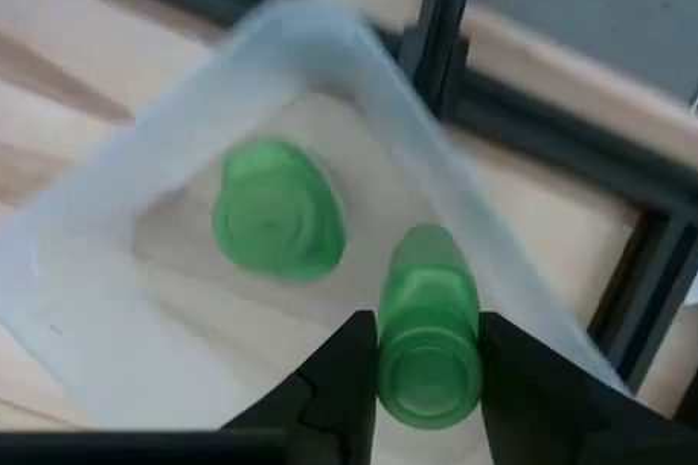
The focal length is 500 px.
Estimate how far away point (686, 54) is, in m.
1.028
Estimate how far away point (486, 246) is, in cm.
19.4
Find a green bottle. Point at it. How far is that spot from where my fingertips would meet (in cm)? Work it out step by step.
Where the fingertips would meet: at (430, 332), depth ~ 10.9 cm
Green bottle: at (429, 304), depth ~ 9.8 cm
Ahead = object depth - fingertip depth = 9.8 - 10.9 = -1.1 cm
Right of the fingertips ~ -0.1 cm
Down from the fingertips ~ -0.7 cm
Straight-line distance = sqrt(ahead**2 + right**2 + down**2) = sqrt((-1.1)**2 + (-0.1)**2 + (-0.7)**2) = 1.3 cm
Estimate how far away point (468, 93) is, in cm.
17.7
